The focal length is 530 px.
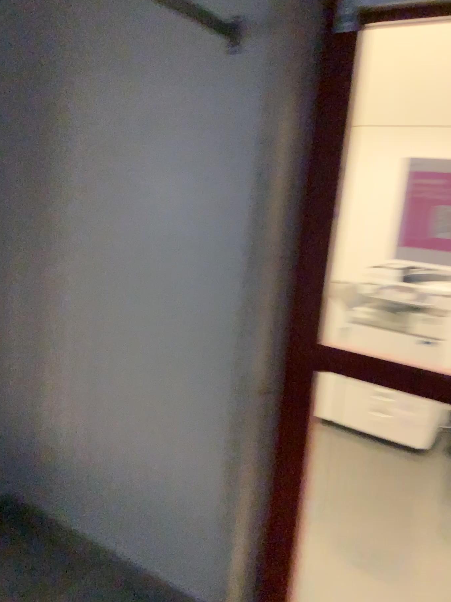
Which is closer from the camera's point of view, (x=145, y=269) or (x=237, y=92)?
(x=237, y=92)

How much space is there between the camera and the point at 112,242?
6.34 ft

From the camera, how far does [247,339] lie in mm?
1678

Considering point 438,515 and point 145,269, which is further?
point 438,515

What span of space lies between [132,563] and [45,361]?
868mm

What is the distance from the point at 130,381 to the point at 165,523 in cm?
54

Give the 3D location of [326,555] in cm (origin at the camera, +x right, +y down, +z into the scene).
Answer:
(45, 113, 238)

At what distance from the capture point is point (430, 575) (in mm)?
2325

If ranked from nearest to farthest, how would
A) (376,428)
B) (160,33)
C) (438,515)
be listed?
(160,33) < (438,515) < (376,428)

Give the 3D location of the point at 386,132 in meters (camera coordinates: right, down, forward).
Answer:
(1.22, -1.27, 3.96)

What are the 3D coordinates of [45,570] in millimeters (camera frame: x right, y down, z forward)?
(-716, 1072, 2124)

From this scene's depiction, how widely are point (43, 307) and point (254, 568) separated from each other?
4.24 ft

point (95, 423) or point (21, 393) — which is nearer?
point (95, 423)

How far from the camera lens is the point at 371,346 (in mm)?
3432

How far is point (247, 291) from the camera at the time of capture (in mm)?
1644

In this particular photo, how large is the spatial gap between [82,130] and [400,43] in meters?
2.94

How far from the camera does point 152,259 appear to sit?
1.85m

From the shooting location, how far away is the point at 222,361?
68.3 inches

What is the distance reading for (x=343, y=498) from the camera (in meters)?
2.86

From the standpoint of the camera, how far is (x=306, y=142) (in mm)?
1621

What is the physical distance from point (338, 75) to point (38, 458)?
193 cm

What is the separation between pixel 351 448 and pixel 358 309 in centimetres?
92

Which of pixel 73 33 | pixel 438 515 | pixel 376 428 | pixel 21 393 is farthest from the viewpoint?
pixel 376 428
